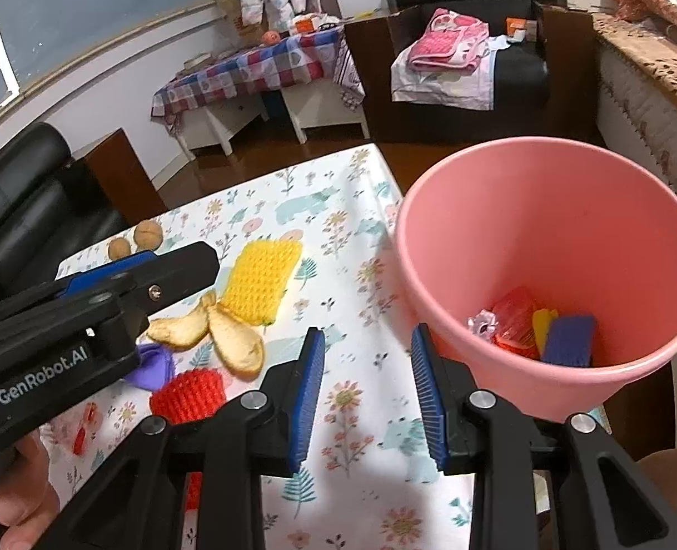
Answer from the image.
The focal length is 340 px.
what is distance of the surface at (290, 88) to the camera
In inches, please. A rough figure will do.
54

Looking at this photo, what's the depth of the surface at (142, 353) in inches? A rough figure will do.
9

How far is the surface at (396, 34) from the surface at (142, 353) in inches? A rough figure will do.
50

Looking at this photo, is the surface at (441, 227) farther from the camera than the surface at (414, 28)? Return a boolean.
False

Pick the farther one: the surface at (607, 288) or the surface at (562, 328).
surface at (562, 328)

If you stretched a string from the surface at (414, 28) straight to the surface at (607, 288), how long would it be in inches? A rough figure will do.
54

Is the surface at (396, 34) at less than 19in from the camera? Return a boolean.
False

